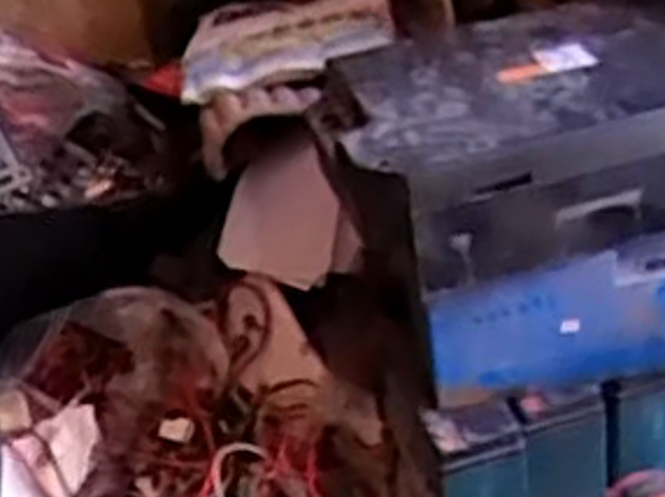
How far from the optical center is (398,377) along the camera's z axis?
117.8 cm

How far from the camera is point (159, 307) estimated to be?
1.280 meters

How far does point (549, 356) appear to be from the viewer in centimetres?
108.8

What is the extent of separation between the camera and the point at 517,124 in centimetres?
99.8

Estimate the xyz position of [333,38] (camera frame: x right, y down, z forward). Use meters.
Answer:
(0.002, -0.203, 1.308)

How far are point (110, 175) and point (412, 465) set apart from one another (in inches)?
17.55

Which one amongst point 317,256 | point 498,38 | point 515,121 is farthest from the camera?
point 317,256

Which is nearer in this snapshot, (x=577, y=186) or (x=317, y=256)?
(x=577, y=186)

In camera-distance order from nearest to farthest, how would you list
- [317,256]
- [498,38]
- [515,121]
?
[515,121] < [498,38] < [317,256]

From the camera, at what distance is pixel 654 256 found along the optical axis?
3.518 feet

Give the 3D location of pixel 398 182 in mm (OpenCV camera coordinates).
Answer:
(48, -47, 960)

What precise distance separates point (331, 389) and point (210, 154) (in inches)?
10.19

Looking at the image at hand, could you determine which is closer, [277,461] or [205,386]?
[277,461]

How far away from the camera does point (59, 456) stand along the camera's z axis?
1.264m

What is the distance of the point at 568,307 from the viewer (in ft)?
3.498

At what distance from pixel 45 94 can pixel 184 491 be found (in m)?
0.432

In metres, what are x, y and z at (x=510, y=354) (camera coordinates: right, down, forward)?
(0.144, 0.086, 1.078)

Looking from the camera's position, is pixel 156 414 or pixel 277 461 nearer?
pixel 277 461

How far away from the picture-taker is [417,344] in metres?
1.213

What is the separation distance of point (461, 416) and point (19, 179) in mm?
546

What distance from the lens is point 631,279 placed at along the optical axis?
1072mm

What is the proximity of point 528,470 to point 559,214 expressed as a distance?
235 millimetres

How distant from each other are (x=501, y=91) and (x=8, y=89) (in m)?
0.561
